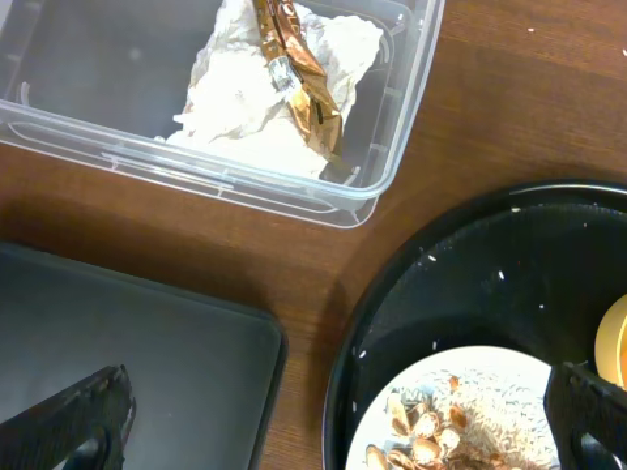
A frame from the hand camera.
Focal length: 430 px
The gripper should line up with the shiny brown wrapper; which way should it move sideways?
left
which direction does the round speckled tray at [508, 276] need to be dragged to reach the shiny brown wrapper, right or left?
left
